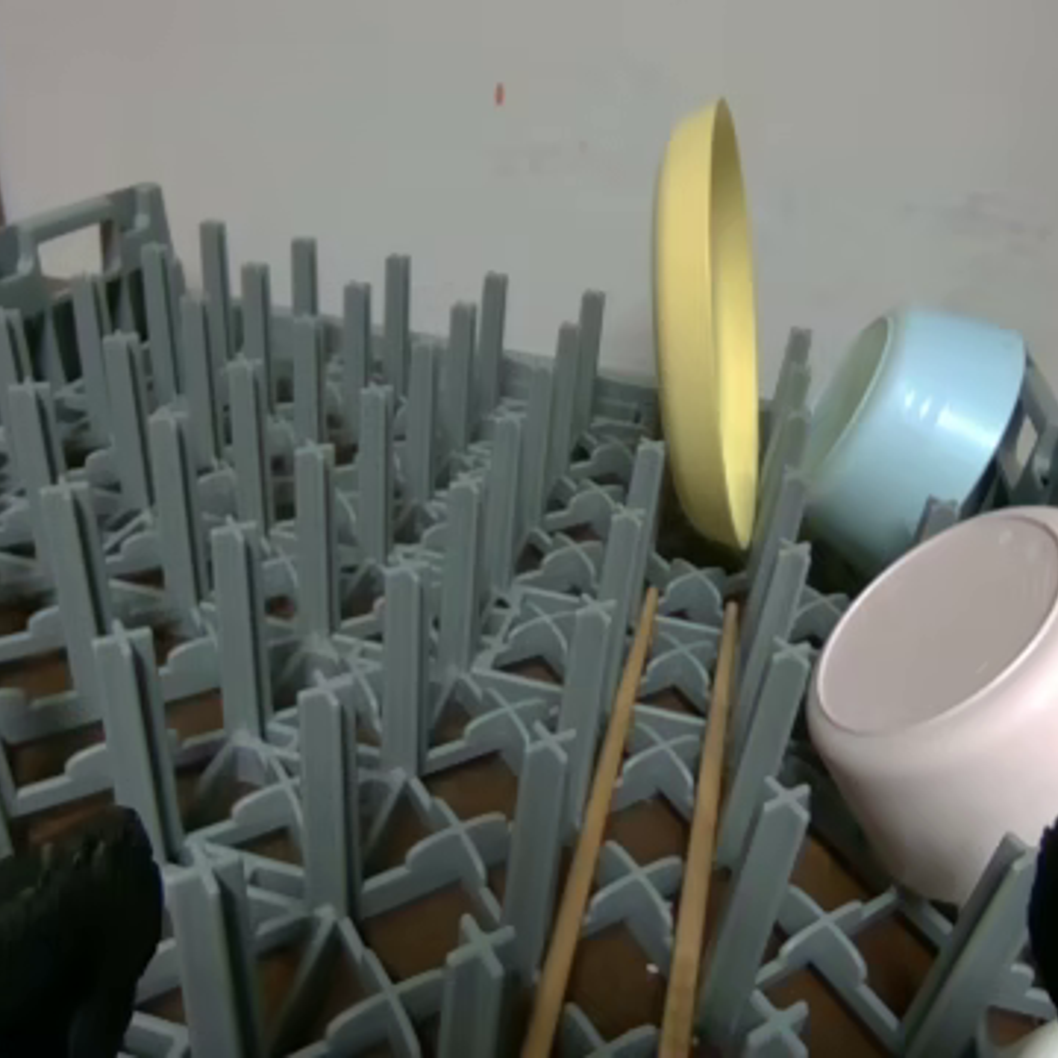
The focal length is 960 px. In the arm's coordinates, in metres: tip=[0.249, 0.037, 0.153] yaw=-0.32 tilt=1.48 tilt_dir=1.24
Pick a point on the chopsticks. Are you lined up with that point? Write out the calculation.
Chopsticks: at (703, 806)
Where the gripper would land if lowered vertically: below the picture
Error right in the picture ≈ 0.056 m
Error up in the picture ≈ 0.146 m
Picture right, in the arm's axes = (cos(yaw), sin(yaw)) = (cos(-0.32), sin(-0.32)) = (0.949, -0.315)
Picture up, in the arm's axes = (-sin(yaw), cos(yaw)) = (0.315, 0.949)
Move = error right × picture right + error up × picture up = 0.056 × (0.949, -0.315) + 0.146 × (0.315, 0.949) = (0.099, 0.121) m
Goal = tip + move = (0.249, 0.037) + (0.099, 0.121) = (0.348, 0.158) m
Distance to move = √(0.099² + 0.121²) = 0.156 m
Lined up (within 0.02 m)? 0.156 ≥ 0.02, so no
